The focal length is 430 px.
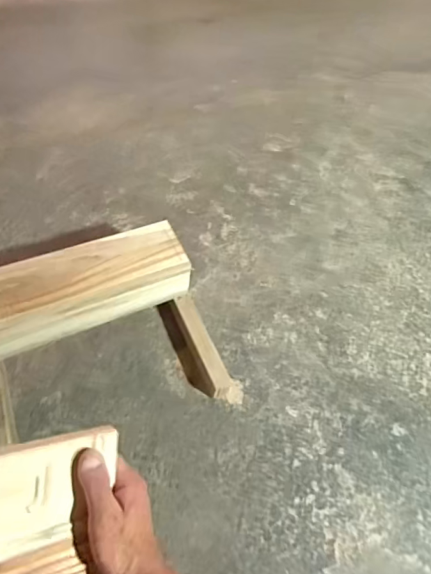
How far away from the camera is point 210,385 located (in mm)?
1465

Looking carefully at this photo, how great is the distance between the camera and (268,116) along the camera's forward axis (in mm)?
2288

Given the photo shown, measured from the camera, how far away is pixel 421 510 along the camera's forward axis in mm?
1332

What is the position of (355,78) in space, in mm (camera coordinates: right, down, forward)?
(819, -1233, 2419)

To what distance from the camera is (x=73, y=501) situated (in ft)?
1.345

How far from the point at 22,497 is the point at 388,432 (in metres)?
1.309

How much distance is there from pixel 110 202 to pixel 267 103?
1.119 meters

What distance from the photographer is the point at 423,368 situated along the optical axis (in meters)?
1.573

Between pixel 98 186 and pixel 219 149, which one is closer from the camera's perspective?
pixel 98 186

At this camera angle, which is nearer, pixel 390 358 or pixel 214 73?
pixel 390 358

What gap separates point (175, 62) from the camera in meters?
2.546

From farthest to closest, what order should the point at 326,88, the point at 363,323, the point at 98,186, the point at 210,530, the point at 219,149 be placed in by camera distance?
1. the point at 326,88
2. the point at 219,149
3. the point at 98,186
4. the point at 363,323
5. the point at 210,530

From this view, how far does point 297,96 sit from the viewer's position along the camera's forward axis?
2.365 metres

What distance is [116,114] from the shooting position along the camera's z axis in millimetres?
2237

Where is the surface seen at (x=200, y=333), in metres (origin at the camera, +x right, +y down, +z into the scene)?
(-0.057, 0.155, 1.554)

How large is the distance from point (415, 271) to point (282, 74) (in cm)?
144.5

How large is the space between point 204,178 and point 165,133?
39.9 cm

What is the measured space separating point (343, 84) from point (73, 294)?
6.499 feet

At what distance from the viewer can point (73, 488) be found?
406 mm

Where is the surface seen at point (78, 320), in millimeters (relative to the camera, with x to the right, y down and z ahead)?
(-460, 103, 1429)

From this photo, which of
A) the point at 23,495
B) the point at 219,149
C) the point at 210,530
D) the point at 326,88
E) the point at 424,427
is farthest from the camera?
the point at 326,88

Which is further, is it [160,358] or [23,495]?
[160,358]

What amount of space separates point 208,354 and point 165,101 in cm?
154.1
